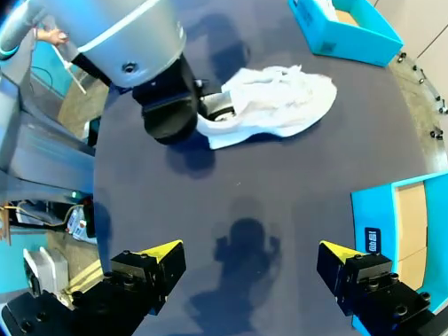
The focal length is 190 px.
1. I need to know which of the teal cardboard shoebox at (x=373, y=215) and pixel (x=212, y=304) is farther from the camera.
pixel (x=212, y=304)
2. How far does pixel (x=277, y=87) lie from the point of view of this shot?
~31.1 centimeters
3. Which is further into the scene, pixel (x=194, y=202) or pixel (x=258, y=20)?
pixel (x=258, y=20)
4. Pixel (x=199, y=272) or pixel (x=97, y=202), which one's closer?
pixel (x=199, y=272)
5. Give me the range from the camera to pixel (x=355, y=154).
~36.0 centimeters
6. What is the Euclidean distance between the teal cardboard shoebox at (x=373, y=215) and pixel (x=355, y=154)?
~16.3 centimeters
